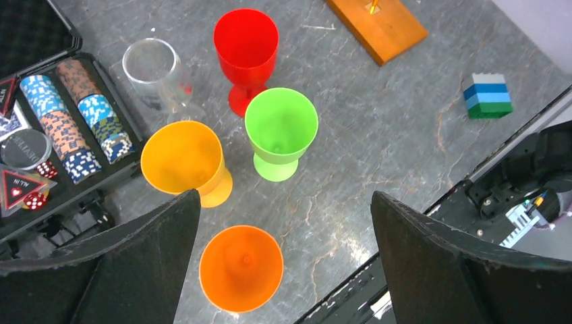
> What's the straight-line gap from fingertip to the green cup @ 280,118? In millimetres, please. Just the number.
261
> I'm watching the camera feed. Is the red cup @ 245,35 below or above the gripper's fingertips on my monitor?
above
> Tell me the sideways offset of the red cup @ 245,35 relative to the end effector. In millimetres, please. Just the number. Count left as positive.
58
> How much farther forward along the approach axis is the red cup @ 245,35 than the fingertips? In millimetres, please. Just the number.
306
